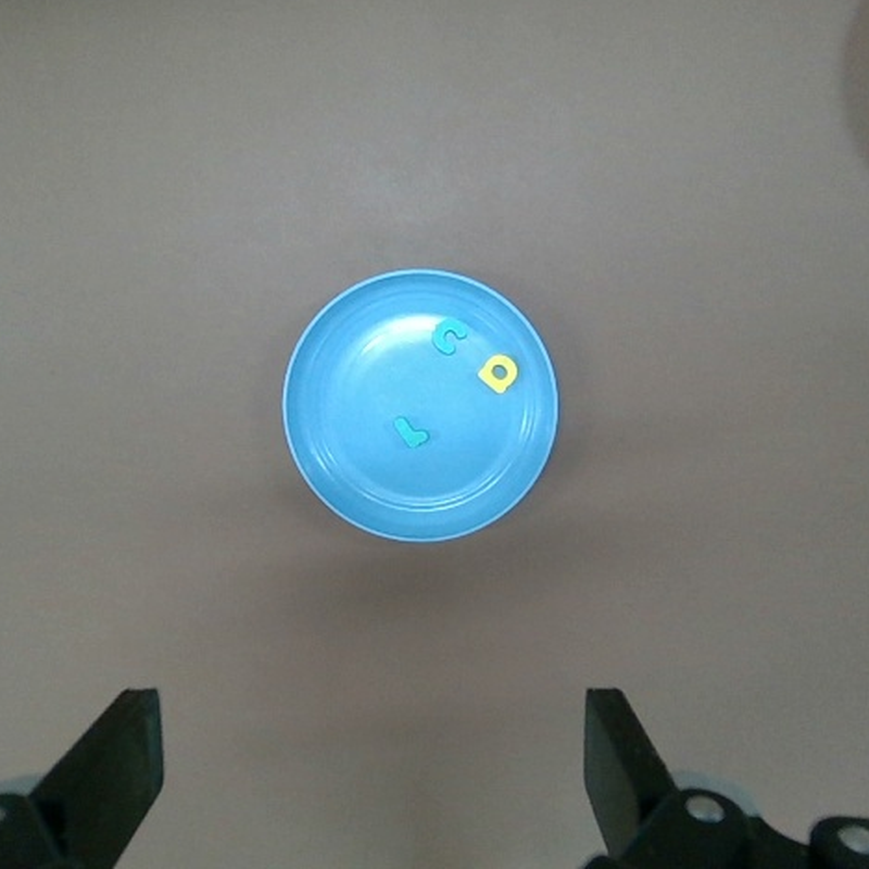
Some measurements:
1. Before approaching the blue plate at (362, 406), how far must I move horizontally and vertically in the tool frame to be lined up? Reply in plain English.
Go 1.3 in to the left and 1.9 in up.
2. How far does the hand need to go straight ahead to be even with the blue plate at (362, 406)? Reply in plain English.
14.8 in or so.
